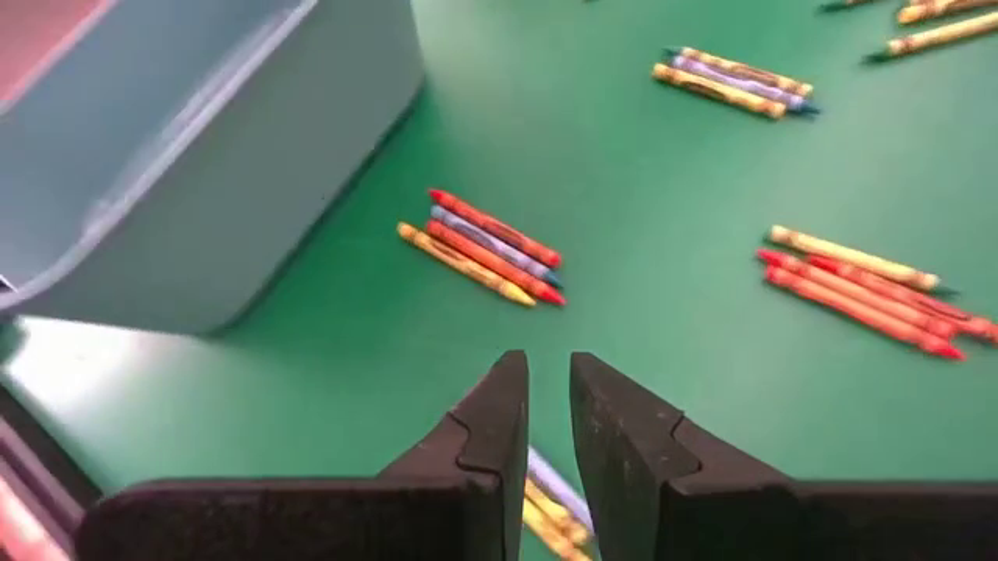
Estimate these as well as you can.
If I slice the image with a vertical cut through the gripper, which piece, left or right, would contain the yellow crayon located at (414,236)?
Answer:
Left
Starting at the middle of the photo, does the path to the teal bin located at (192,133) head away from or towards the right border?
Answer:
Away from
